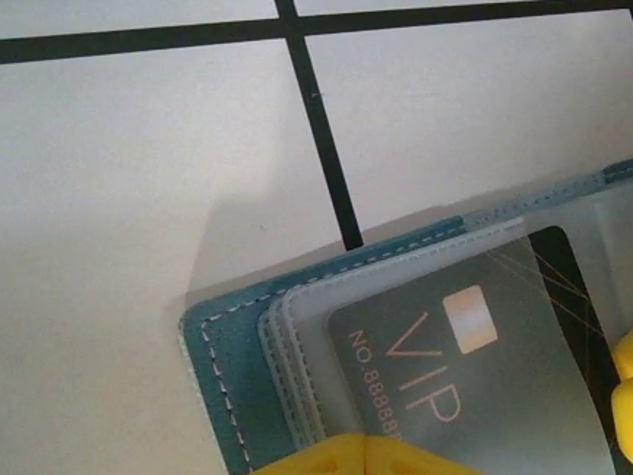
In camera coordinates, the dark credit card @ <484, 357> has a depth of 10.6 centimeters.
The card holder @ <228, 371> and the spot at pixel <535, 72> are 9.7 centimeters apart.
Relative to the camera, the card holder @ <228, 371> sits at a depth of 9.5 centimeters.
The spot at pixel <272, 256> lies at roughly 10.3 centimeters from the camera.
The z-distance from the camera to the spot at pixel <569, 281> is 11.7 centimeters.
